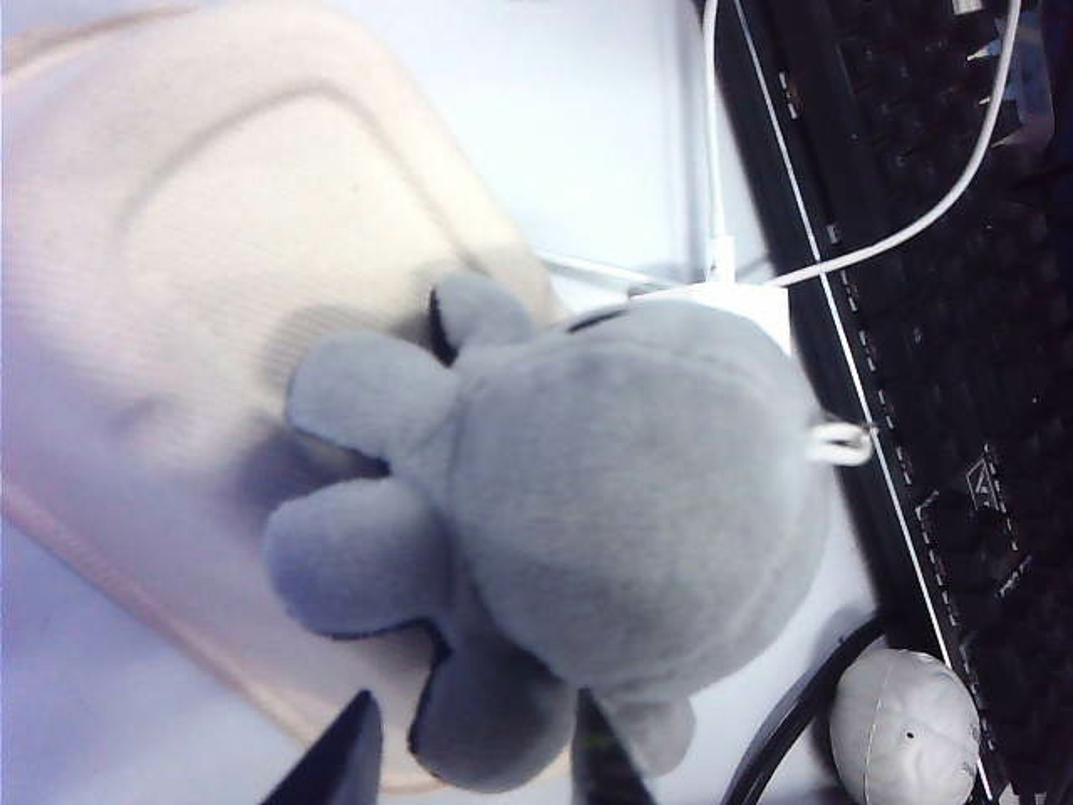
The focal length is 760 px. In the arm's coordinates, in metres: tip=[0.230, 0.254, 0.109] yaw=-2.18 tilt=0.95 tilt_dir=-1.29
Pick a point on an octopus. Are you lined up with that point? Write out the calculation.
Octopus: at (619, 503)
Going straight down, the gripper lands at: (462, 692)
Error right in the image ≈ 0.007 m
Error up in the image ≈ 0.025 m
Image right, in the arm's axes = (cos(yaw), sin(yaw)) = (cos(-2.18), sin(-2.18)) = (-0.572, -0.820)
Image up, in the arm's axes = (-sin(yaw), cos(yaw)) = (0.820, -0.572)
Move = error right × image right + error up × image up = 0.007 × (-0.572, -0.820) + 0.025 × (0.820, -0.572) = (0.016, -0.020) m
New position = tip + move = (0.230, 0.254) + (0.016, -0.020) = (0.246, 0.234) m
Length of the move = √(0.016² + (-0.020)²) = 0.026 m
Lined up (within 0.02 m)? 0.026 ≥ 0.02, so no
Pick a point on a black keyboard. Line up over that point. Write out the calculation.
Black keyboard: at (939, 252)
Going straight down, the gripper lands at: (462, 692)
Error right in the image ≈ 0.233 m
Error up in the image ≈ 0.121 m
Image right, in the arm's axes = (cos(yaw), sin(yaw)) = (cos(-2.18), sin(-2.18)) = (-0.572, -0.820)
Image up, in the arm's axes = (-sin(yaw), cos(yaw)) = (0.820, -0.572)
Move = error right × image right + error up × image up = 0.233 × (-0.572, -0.820) + 0.121 × (0.820, -0.572) = (-0.034, -0.260) m
New position = tip + move = (0.230, 0.254) + (-0.034, -0.260) = (0.196, -0.006) m
Length of the move = √((-0.034)² + (-0.260)²) = 0.262 m
Already lined up (within 0.02 m)? 0.262 ≥ 0.02, so no
